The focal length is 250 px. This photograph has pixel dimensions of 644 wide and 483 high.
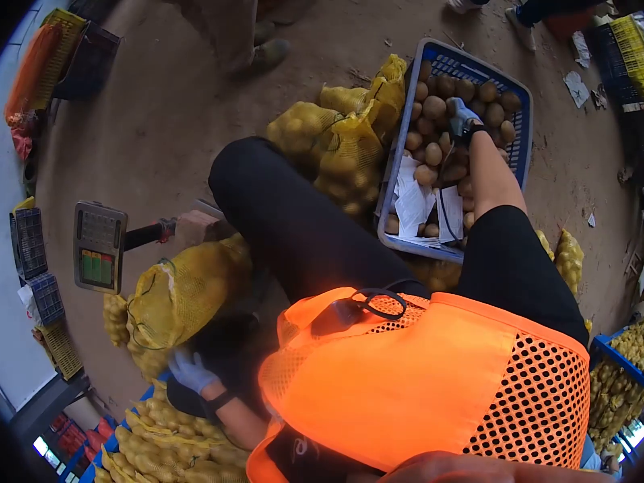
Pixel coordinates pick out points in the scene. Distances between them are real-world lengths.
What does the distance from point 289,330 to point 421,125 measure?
22.16 inches

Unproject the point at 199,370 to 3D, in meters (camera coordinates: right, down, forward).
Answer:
(-0.258, 0.271, 0.421)

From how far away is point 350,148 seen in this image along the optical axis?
1.746 feet

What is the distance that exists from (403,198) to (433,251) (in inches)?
5.75

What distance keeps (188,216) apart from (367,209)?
1.666 feet

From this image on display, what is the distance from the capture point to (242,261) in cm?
62.2

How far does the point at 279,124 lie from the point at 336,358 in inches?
25.01

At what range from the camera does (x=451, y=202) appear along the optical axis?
613 millimetres

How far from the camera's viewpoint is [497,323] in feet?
0.420

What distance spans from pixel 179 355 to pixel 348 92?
781mm

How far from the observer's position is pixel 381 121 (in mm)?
562

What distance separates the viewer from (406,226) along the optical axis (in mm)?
573

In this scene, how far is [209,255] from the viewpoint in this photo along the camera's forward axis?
526 mm

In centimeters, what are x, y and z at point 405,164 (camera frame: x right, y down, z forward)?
(20.8, -19.2, 57.4)

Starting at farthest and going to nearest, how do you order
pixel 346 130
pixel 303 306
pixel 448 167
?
1. pixel 448 167
2. pixel 346 130
3. pixel 303 306

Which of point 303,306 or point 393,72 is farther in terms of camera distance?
point 393,72

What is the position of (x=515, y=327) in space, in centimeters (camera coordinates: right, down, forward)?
(12.9, 6.0, 12.1)

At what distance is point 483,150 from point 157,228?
3.013 ft

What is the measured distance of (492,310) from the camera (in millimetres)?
133

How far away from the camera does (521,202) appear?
27.6cm

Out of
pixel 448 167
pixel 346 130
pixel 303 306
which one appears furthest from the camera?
pixel 448 167

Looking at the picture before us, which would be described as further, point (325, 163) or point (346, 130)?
point (325, 163)
